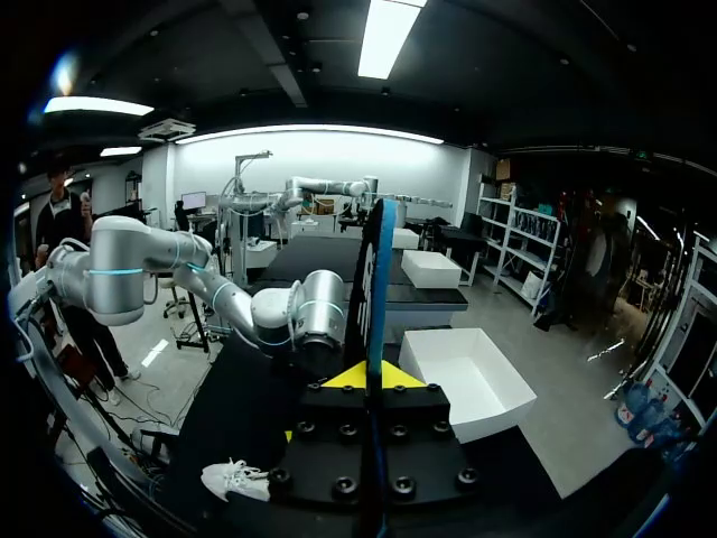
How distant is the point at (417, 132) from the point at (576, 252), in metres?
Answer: approximately 3.53 metres
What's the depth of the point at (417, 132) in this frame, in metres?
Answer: approximately 3.95 metres
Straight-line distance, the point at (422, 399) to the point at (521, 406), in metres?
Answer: approximately 0.60 metres
